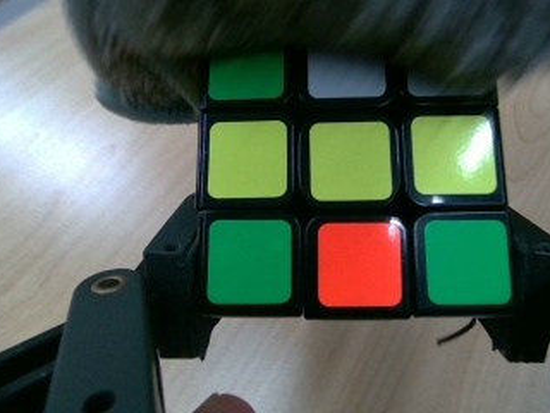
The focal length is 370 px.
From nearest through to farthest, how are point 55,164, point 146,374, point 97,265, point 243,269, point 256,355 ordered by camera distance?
point 146,374
point 243,269
point 256,355
point 97,265
point 55,164

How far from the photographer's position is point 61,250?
0.205 metres

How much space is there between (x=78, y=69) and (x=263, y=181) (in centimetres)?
30.3

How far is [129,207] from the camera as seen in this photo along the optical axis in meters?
0.214

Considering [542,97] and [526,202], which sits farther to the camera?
[542,97]

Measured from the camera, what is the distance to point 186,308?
74 millimetres

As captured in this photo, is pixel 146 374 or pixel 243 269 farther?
pixel 243 269

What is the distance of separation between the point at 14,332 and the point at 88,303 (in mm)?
151

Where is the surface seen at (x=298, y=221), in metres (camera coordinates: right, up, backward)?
(0.005, -0.003, -0.074)

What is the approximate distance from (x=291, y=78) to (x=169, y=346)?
0.061 m

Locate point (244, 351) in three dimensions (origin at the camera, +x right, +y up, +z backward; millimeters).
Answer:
(-12, -60, -156)

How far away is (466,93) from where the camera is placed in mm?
72

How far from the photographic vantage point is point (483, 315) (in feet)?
0.219

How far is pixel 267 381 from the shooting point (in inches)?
5.81

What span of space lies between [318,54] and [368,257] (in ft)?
0.139

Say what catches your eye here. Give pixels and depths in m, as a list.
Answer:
- cube [351, 214]: 0.073 m

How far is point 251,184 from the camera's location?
0.077 metres

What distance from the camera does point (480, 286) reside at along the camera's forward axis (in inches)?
2.63
